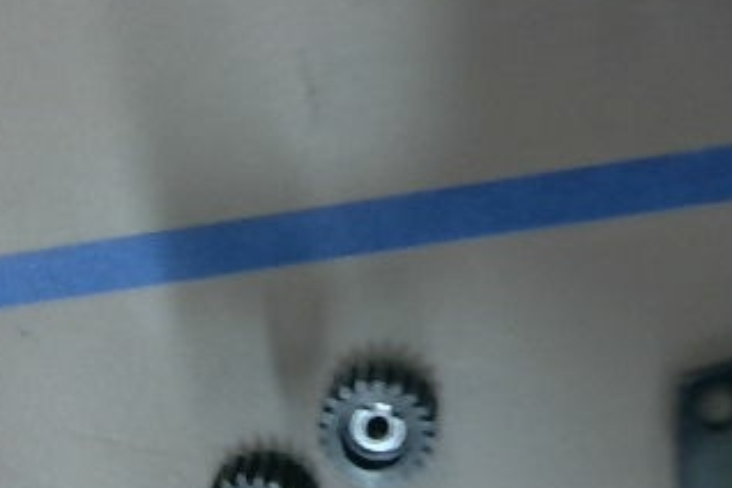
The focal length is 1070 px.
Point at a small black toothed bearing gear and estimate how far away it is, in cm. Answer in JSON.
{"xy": [378, 415], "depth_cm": 19.6}
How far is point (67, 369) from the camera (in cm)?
20.2
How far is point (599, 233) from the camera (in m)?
0.190
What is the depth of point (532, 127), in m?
0.187
